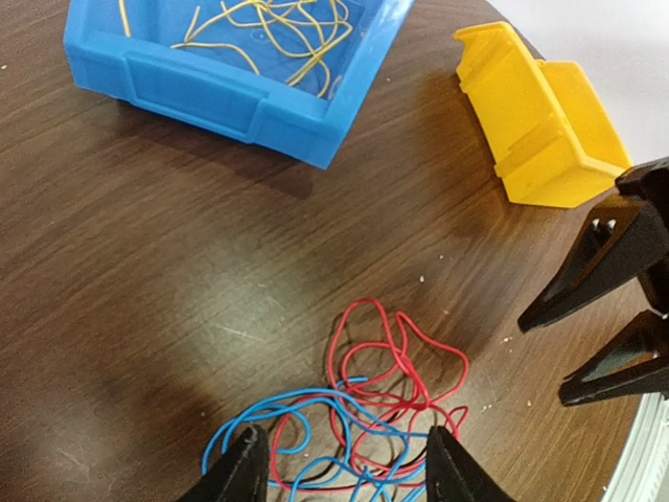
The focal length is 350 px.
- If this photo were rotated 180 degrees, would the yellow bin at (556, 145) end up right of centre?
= no
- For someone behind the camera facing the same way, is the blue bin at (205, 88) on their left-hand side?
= yes
